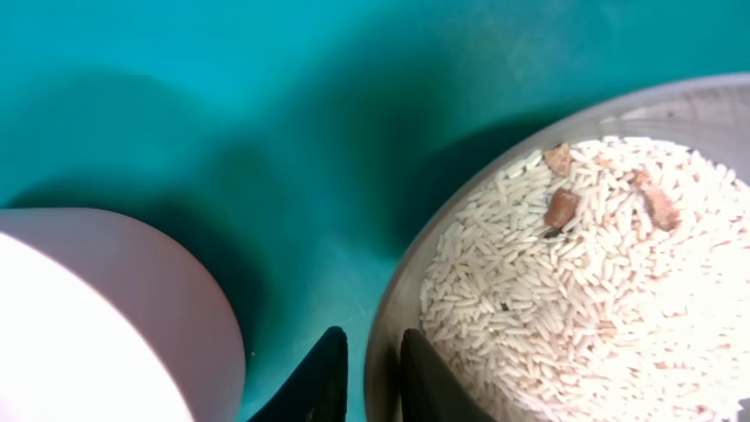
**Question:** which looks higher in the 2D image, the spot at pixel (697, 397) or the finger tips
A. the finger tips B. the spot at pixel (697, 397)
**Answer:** A.

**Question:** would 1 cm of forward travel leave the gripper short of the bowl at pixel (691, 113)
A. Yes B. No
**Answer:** A.

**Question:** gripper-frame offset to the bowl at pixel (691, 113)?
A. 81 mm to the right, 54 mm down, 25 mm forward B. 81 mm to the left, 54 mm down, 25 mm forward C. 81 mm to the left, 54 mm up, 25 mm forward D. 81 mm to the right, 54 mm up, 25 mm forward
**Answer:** D.

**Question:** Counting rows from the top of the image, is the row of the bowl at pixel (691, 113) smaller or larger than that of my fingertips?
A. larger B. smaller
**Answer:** B.

